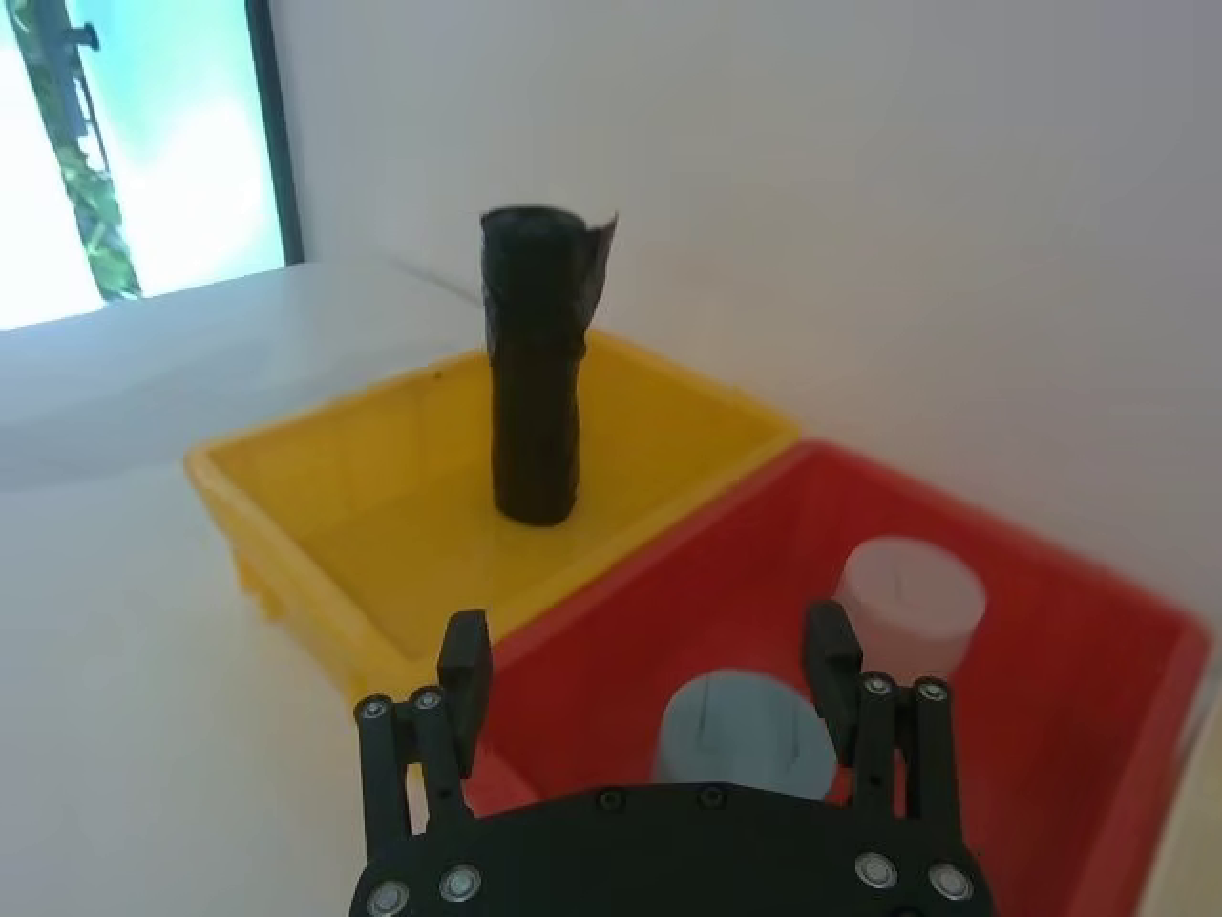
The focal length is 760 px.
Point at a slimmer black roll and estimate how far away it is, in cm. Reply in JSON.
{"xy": [545, 258], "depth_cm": 32.3}
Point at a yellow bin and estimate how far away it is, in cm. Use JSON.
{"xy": [354, 511], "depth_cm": 40.2}
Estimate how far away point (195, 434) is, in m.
0.46
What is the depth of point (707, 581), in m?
0.33
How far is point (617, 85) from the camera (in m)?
0.48
